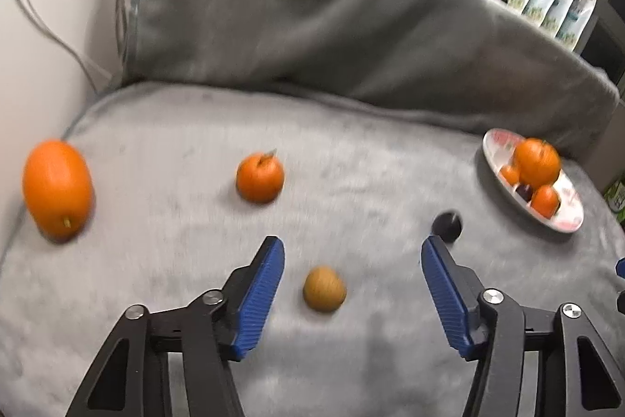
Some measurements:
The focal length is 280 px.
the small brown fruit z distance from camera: 155 millimetres
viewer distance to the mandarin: 197 millimetres
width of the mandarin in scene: 38 millimetres
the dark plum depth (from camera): 224 millimetres
